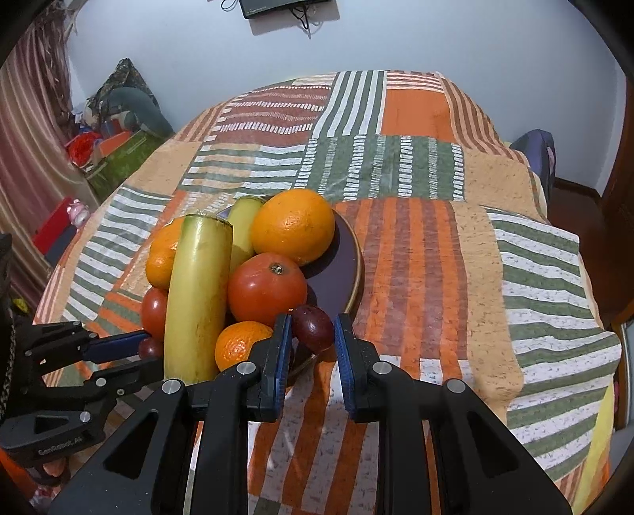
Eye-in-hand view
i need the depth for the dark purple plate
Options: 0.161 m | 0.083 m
0.161 m
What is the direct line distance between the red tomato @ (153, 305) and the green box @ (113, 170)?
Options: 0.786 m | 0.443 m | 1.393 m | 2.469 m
1.393 m
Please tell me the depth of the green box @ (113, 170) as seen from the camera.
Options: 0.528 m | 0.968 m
0.968 m
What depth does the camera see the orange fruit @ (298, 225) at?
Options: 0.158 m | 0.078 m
0.158 m
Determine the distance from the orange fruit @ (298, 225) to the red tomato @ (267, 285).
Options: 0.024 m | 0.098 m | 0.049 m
0.049 m
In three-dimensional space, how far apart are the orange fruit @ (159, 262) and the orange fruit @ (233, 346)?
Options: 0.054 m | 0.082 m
0.082 m
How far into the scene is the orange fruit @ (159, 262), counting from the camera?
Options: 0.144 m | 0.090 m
0.144 m
